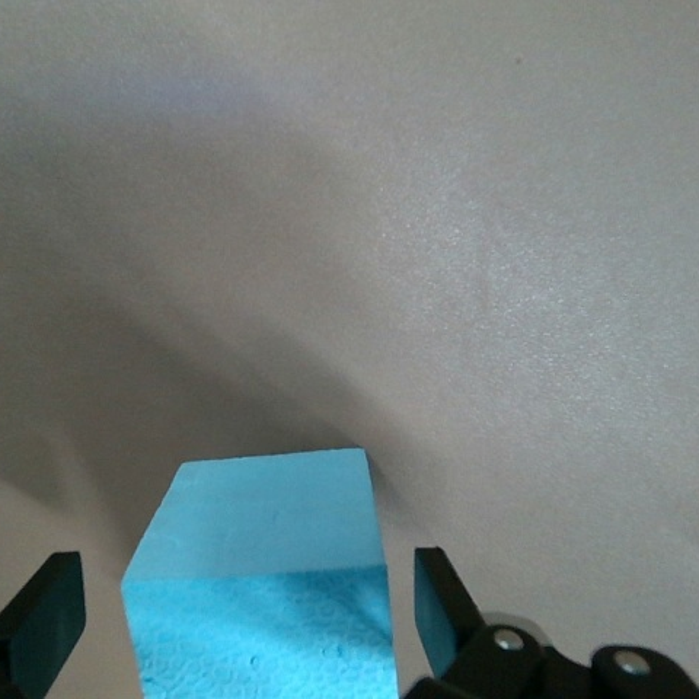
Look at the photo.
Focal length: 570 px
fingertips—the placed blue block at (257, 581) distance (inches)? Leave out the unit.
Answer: 1.8
